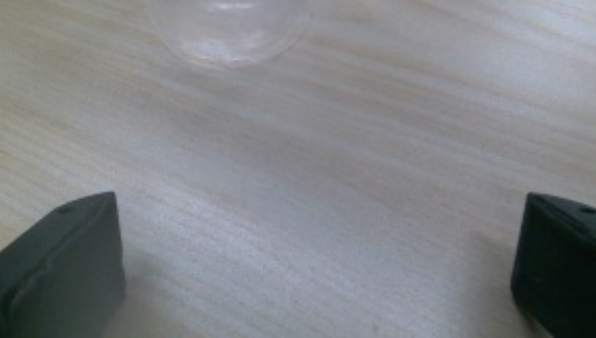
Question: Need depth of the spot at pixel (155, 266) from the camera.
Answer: Somewhere near 10.5 cm.

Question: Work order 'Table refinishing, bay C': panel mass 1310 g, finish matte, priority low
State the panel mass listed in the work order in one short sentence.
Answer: The listed panel mass is 1310 g.

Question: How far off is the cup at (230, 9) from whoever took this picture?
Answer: It's 14.8 cm away.

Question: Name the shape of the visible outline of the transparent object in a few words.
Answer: Rounded, like part of a circle.

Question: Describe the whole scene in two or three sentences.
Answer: A pale surface with a streaky wood-grain pattern fills most of the view. A clear, rounded object is partly visible at the top edge, left of centre. Two dark gripper fingers show at the lower left and lower right.

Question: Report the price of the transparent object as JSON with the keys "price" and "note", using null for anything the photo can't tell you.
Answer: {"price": null, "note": "The price can't be told from the photo."}

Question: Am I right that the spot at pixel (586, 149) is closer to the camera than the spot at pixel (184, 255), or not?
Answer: No.

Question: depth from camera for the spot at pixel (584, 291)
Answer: Roughly 7.4 cm from the viewpoint.

